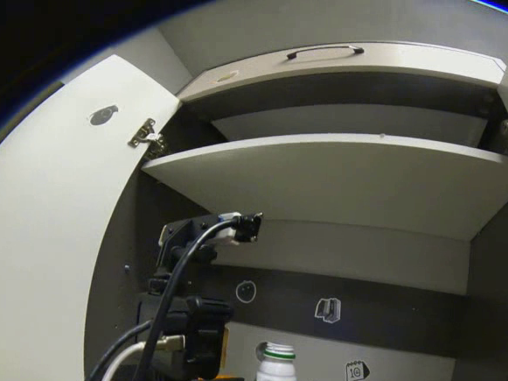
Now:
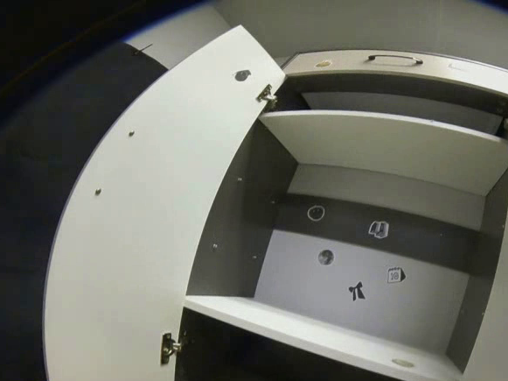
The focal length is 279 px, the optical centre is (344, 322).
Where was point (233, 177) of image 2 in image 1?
[115, 266]
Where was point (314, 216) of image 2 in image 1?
[244, 297]
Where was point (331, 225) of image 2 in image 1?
[267, 308]
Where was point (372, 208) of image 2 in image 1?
[318, 278]
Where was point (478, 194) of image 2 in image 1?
[461, 240]
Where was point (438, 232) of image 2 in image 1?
[410, 305]
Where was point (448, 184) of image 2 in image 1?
[419, 230]
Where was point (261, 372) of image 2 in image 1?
out of view
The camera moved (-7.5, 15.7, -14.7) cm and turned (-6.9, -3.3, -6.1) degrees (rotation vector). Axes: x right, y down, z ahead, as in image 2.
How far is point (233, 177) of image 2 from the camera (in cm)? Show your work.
Same point in image 1: (115, 266)
Lens distortion: too large to triangulate
Depth by eye: about 42.9 cm
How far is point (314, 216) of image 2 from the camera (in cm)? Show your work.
Same point in image 1: (244, 297)
Lens distortion: too large to triangulate
Depth by eye: about 62.7 cm
